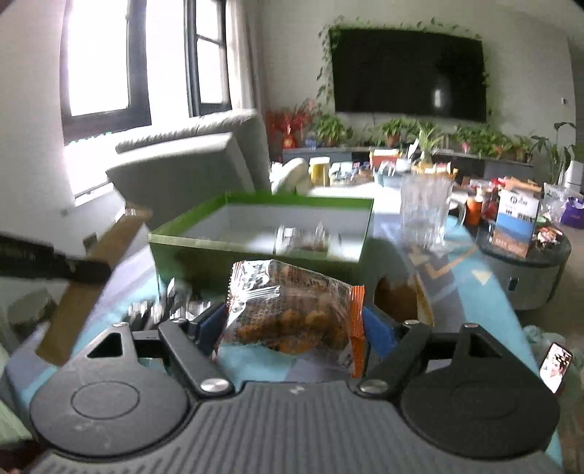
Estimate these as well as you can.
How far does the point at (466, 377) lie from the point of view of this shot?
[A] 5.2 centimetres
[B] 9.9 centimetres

[A]

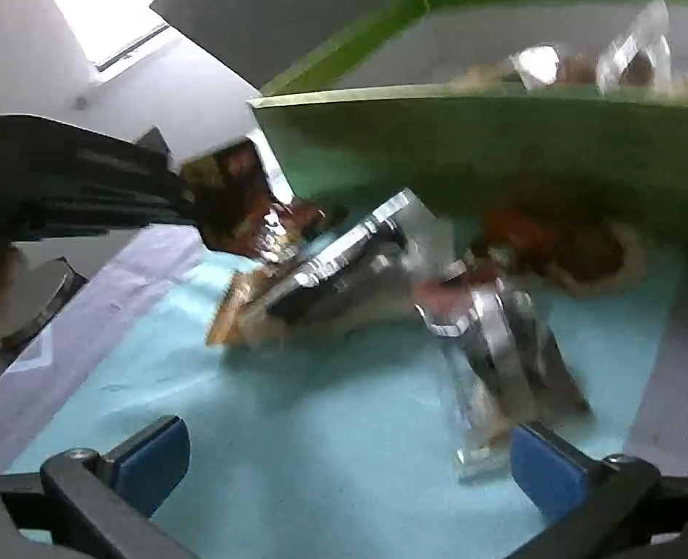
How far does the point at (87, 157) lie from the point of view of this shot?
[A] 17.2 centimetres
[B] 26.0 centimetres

[A]

